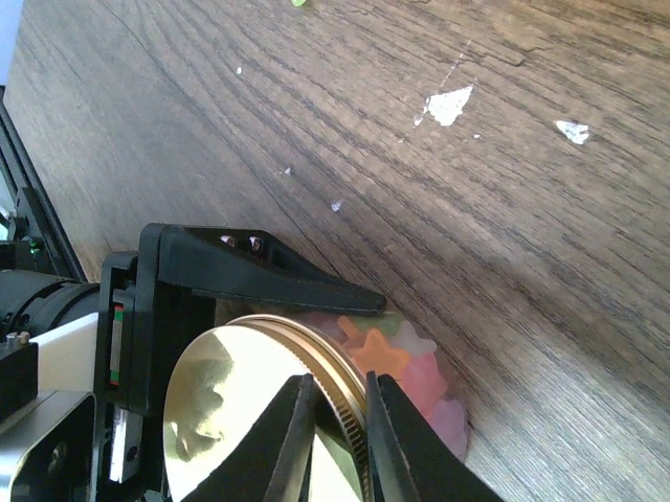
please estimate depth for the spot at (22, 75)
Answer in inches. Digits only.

17.3

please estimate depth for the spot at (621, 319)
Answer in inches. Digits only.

4.5

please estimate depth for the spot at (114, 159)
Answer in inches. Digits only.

12.0

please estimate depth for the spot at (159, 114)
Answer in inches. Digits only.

10.4

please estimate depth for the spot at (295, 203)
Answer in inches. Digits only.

7.5

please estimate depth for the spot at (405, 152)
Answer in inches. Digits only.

6.1

